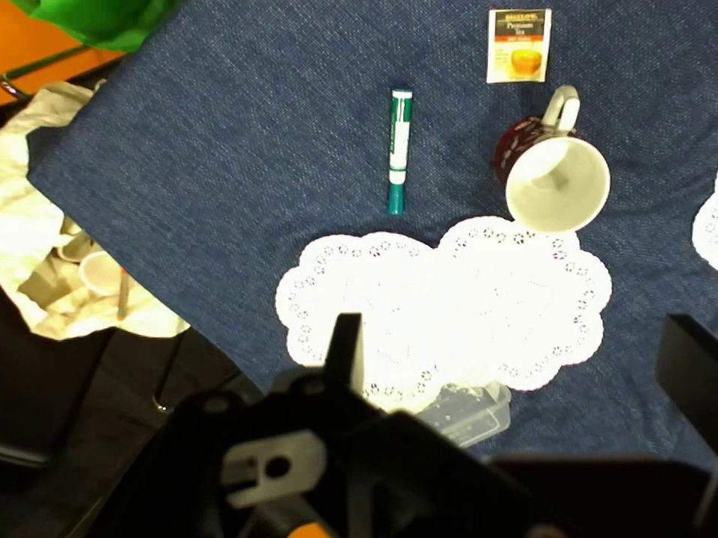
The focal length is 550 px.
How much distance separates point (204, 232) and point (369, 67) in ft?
0.846

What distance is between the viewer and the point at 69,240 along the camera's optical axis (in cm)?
79.9

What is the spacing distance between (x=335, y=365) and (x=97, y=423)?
181.4cm

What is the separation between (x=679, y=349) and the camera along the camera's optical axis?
0.460 ft

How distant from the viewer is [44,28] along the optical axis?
3.543 feet

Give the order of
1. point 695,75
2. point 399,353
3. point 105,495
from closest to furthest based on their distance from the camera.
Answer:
1. point 695,75
2. point 399,353
3. point 105,495

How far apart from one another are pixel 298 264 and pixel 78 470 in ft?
5.111

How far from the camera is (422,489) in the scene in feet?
0.263

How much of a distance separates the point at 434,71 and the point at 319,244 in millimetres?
226

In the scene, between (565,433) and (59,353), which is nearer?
(565,433)

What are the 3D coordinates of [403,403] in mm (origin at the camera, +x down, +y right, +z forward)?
(179, 60, 729)

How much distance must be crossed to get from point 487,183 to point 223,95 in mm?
284

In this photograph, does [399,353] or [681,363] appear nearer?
[681,363]

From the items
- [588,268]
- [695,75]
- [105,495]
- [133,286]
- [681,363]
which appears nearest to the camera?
[681,363]

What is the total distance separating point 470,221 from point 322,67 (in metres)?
0.224

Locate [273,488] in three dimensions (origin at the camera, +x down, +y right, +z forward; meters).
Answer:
(0.045, -0.017, 0.115)

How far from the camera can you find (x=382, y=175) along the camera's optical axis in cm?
58.8

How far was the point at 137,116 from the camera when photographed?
572 mm

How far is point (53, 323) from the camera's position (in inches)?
32.36

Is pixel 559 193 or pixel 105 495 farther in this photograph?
pixel 105 495

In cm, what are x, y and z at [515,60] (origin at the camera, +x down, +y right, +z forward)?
(-20.3, 15.2, 52.2)

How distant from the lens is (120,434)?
1723 millimetres

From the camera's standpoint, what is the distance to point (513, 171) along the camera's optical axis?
0.490 meters
